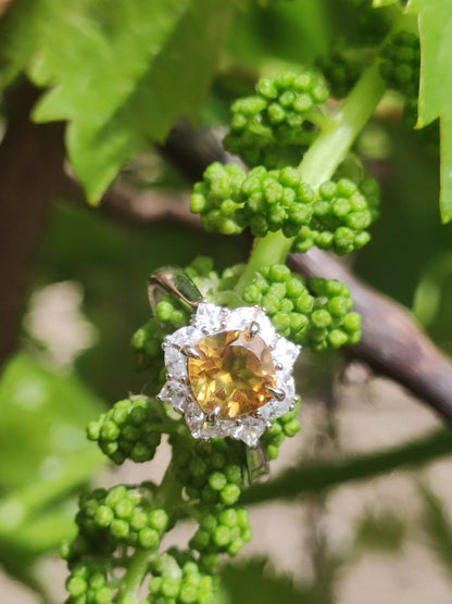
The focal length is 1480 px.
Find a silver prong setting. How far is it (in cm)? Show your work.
Pixel: (191, 350)
Edges: (206, 303), (249, 445)
Size in pixels = √((249 - 206)² + (445 - 303)²) = 148 px
Actual size ≈ 1.5 cm
Depth = focal length · actual size / size in pixels = 1480 · 1.5 / 148 = 15.0 cm
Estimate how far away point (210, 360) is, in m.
0.147
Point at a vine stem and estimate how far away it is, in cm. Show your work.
Pixel: (322, 162)
Edges: (239, 294), (376, 60)
Size in pixels = √((376 - 239)² + (294 - 60)²) = 271 px
Actual size ≈ 2.8 cm
Depth = focal length · actual size / size in pixels = 1480 · 2.8 / 271 = 15.3 cm
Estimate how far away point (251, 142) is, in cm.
15.6
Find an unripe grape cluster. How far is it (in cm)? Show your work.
Pixel: (287, 205)
Edges: (193, 192), (374, 218)
Size in pixels = √((374 - 193)² + (218 - 192)²) = 183 px
Actual size ≈ 1.8 cm
Depth = focal length · actual size / size in pixels = 1480 · 1.8 / 183 = 14.6 cm
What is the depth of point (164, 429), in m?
0.151
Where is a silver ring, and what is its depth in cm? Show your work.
Pixel: (227, 357)
Edges: (168, 266), (266, 473)
Size in pixels = √((266 - 168)² + (473 - 266)²) = 229 px
Actual size ≈ 2.2 cm
Depth = focal length · actual size / size in pixels = 1480 · 2.2 / 229 = 14.2 cm
